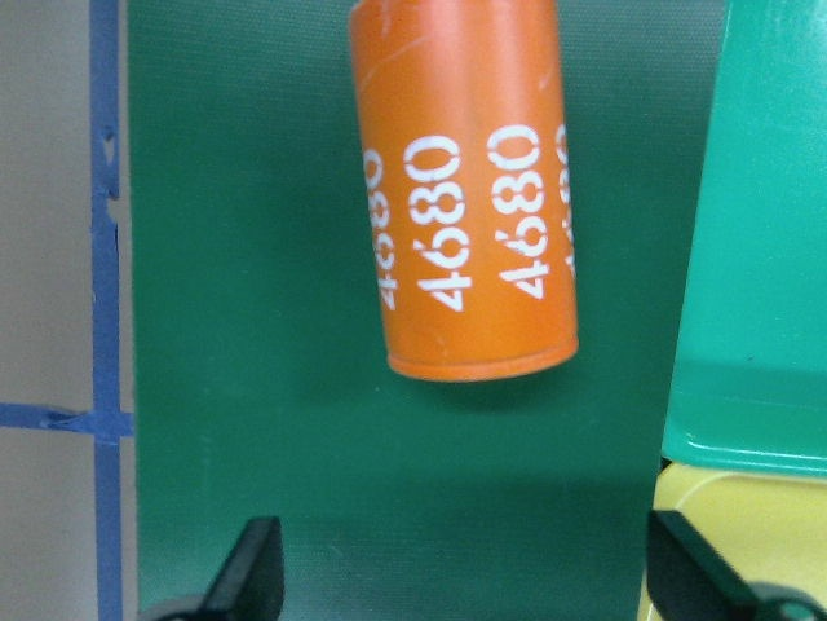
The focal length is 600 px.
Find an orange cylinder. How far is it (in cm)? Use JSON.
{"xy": [458, 80], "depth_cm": 12.1}
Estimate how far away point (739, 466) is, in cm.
21.6
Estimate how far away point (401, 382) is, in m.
0.167
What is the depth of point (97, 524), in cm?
24.3
